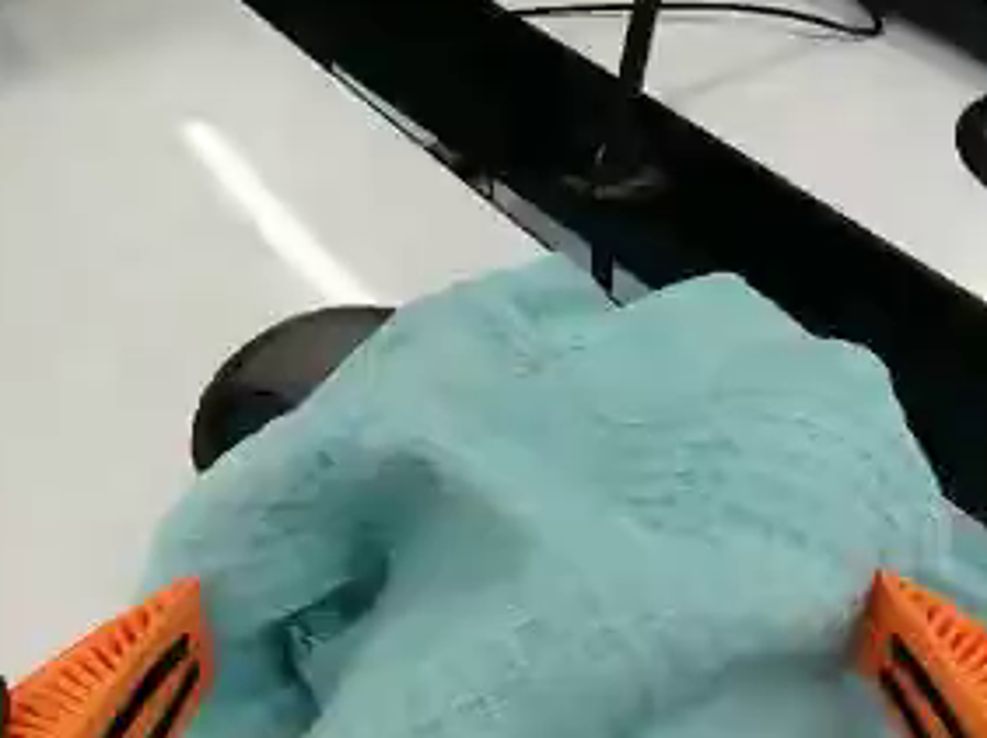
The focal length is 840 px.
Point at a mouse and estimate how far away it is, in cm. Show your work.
Pixel: (285, 362)
Endpoints: (192, 434), (366, 304)
Size in pixels = sqrt((366 - 192)**2 + (434 - 304)**2) = 217 px
True size ~ 6.9 cm
Depth = focal length * true size / size in pixels = 840 * 6.9 / 217 = 26.7 cm
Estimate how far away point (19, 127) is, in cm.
34.3
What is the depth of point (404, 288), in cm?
29.0
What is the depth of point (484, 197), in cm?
32.1
